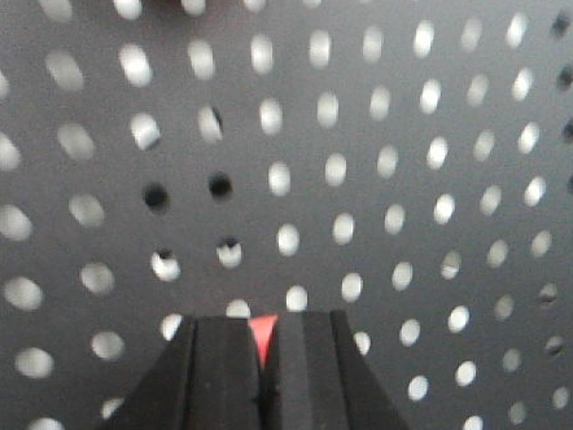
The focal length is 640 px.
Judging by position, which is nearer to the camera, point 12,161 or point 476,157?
point 12,161

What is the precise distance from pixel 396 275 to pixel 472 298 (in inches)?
1.04

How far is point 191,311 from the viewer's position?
158mm

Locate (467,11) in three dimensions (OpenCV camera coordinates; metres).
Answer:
(0.050, -0.057, 0.179)

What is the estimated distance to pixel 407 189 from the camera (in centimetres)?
17.7

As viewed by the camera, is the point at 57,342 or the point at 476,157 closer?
the point at 57,342

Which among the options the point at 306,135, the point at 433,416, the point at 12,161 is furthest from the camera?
the point at 433,416

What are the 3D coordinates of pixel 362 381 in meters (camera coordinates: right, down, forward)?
(0.011, 0.023, 0.091)

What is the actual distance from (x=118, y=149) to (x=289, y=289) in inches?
2.22

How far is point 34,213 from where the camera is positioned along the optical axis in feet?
0.469

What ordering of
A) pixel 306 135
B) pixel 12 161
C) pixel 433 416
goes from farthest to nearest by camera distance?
pixel 433 416 → pixel 306 135 → pixel 12 161

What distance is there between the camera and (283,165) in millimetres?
164

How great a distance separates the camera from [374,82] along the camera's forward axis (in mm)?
170

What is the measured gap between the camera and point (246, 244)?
0.531 feet

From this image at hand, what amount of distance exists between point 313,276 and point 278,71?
0.054 metres

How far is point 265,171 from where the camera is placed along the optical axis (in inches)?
6.37

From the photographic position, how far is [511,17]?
0.184 m

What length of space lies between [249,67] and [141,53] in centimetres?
2.7

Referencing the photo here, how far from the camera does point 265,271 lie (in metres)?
0.164

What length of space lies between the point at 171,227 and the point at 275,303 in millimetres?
34

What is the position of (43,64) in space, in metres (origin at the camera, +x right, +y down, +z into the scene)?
(-0.055, -0.034, 0.141)

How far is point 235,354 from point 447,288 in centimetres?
10.1
